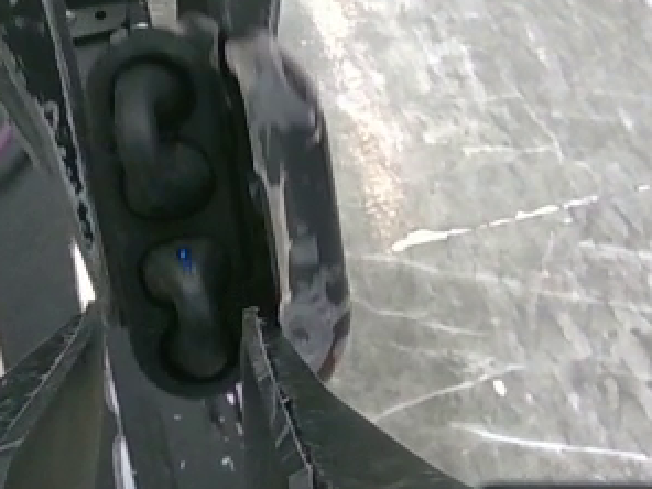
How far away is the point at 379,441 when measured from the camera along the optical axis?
94 millimetres

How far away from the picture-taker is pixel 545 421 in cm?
47.0

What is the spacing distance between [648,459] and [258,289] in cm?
38.3

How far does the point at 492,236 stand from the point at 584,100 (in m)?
0.093

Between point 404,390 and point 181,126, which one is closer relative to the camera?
point 181,126

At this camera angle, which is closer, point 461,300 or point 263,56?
point 263,56

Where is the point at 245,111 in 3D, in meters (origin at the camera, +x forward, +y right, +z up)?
(0.135, -0.013, 0.021)

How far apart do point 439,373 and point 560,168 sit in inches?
5.12

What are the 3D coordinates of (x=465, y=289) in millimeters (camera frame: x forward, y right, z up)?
(477, 73, -24)

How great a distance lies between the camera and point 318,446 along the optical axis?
9.1 cm

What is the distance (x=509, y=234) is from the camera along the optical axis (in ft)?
1.587

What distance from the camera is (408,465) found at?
0.087 metres

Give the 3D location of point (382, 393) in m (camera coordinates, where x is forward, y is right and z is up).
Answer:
(0.465, 0.028, -0.078)

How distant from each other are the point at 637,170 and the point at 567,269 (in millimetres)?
68

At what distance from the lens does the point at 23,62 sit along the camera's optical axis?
0.463ft

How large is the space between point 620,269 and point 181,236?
1.246ft

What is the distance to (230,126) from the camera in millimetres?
148

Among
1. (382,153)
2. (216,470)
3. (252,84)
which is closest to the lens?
(252,84)

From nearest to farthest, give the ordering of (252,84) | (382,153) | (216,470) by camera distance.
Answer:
(252,84), (216,470), (382,153)

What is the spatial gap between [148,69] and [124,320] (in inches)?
1.80

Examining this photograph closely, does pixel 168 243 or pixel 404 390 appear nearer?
pixel 168 243

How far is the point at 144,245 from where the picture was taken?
0.495 feet

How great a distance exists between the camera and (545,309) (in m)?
0.479
